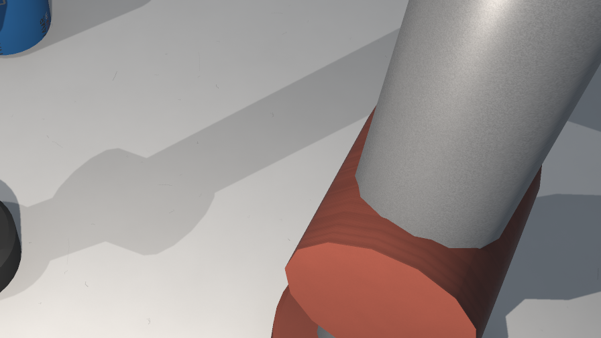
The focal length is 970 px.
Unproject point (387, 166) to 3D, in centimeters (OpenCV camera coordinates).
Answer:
(4.0, -0.1, 44.8)

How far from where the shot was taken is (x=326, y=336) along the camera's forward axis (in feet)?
1.999

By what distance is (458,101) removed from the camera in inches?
15.15

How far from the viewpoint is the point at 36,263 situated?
684mm

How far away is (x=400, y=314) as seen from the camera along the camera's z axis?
0.492 meters

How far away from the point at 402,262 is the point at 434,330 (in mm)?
54

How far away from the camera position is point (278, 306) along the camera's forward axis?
2.121 feet

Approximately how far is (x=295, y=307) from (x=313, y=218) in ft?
0.480

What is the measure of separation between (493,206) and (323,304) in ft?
0.396

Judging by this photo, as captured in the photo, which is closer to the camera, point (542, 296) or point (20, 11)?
point (542, 296)

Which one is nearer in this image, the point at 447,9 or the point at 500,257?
the point at 447,9

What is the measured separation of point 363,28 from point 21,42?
11.31 inches

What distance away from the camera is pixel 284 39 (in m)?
0.829

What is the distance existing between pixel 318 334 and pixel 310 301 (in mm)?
113

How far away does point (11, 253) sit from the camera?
0.654m

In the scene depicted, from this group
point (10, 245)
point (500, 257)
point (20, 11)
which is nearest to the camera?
point (500, 257)

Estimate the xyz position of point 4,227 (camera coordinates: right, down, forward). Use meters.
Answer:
(-0.201, 0.039, 0.658)

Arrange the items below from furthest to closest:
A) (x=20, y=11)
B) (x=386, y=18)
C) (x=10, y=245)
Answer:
1. (x=386, y=18)
2. (x=20, y=11)
3. (x=10, y=245)

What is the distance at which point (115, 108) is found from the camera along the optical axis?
769 millimetres

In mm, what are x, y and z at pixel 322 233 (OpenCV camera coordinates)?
(11, 32, 482)

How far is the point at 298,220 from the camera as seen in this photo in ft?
2.377

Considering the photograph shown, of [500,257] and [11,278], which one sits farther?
[11,278]

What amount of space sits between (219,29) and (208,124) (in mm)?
103
